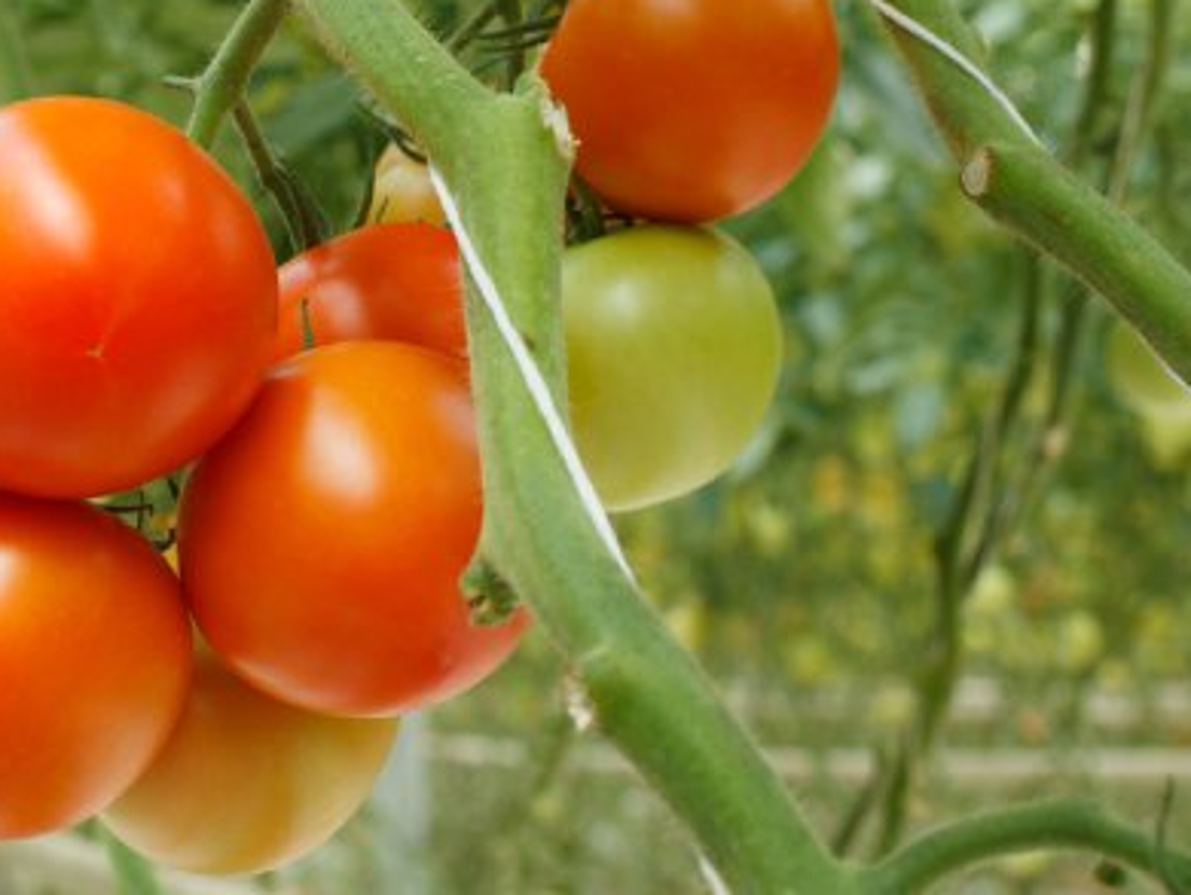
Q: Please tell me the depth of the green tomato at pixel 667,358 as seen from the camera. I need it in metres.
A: I'd say 0.596 m.
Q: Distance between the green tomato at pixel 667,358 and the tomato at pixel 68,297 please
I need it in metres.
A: They're about 0.120 m apart.
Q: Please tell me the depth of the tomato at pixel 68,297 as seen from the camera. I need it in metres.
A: 0.562 m or so.
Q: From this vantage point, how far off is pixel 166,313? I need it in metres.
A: Roughly 0.558 m from the viewpoint.
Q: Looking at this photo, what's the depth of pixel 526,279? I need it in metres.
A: 0.480 m, roughly.
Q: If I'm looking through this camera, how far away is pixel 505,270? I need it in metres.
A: About 0.481 m.
